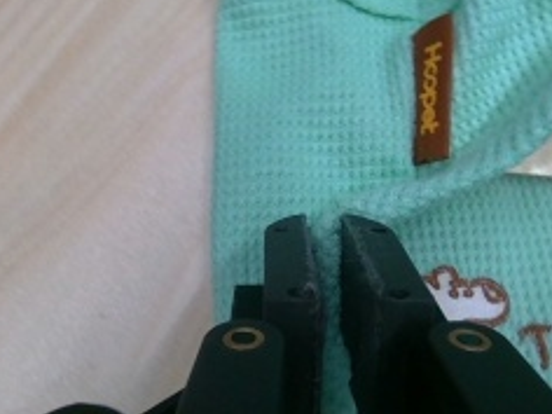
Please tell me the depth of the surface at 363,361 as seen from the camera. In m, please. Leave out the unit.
0.078

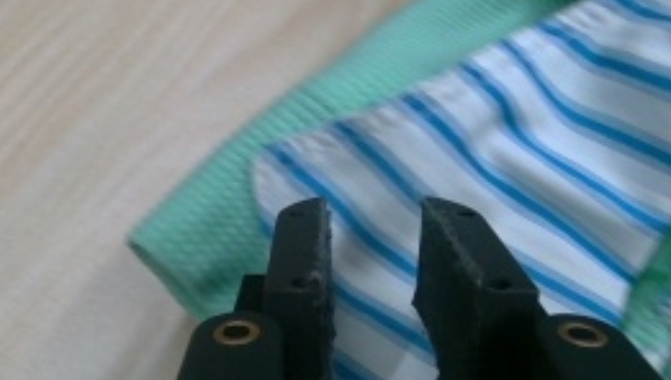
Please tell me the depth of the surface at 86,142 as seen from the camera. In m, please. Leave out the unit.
0.154

